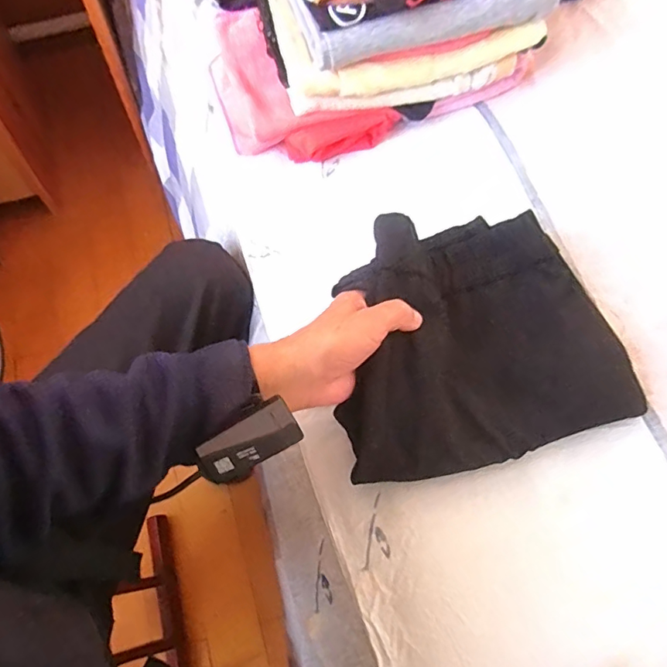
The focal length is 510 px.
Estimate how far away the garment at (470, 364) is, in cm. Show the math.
Endpoints: (336, 408), (648, 406)
Physical size ≈ 26.7 cm
Size in the image = √((648 − 336)² + (408 − 406)²) = 312 px
Depth = focal length × physical size / size in the image = 510 × 26.7 / 312 = 43.6 cm
